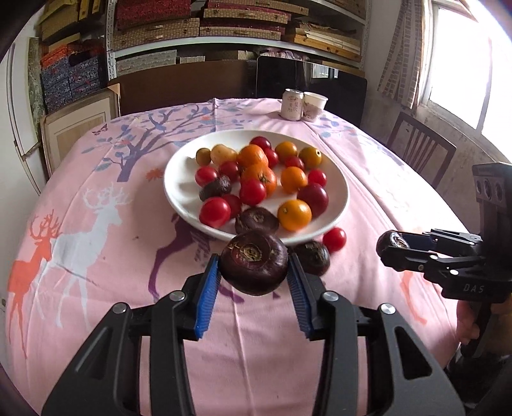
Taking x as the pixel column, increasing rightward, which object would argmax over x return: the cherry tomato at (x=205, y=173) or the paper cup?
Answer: the paper cup
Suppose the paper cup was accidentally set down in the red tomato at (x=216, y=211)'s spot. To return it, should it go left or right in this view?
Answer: right
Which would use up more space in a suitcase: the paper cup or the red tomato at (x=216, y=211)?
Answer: the paper cup
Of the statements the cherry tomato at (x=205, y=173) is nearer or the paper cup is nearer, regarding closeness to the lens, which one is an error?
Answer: the paper cup is nearer
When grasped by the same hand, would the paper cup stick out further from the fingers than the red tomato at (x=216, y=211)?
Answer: yes
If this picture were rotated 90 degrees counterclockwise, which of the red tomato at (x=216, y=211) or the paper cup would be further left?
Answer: the paper cup
